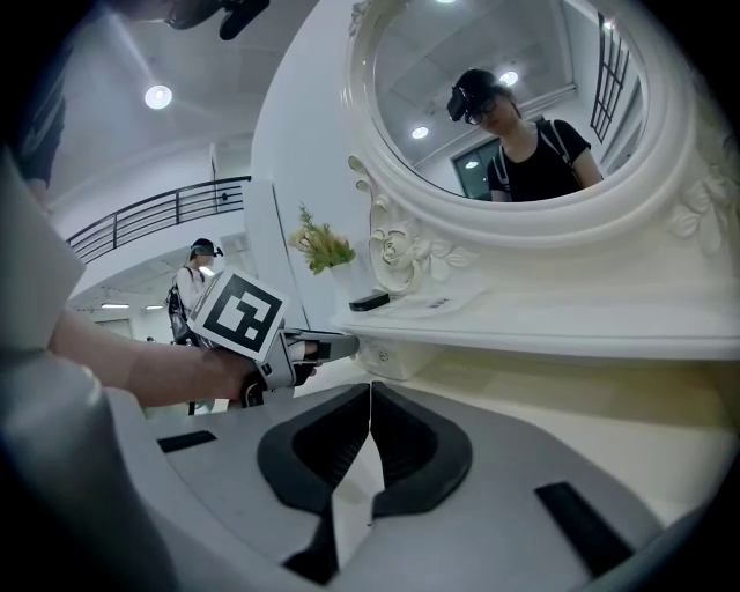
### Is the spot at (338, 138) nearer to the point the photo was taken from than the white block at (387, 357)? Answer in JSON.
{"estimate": false}

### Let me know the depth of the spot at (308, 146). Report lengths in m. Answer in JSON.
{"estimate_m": 0.537}

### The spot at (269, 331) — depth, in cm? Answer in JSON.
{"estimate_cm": 13.8}

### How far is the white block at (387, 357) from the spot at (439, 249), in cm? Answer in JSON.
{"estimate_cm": 17.4}

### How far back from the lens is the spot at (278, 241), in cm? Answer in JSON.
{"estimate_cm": 118.0}

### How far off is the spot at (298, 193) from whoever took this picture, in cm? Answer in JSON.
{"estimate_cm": 73.4}

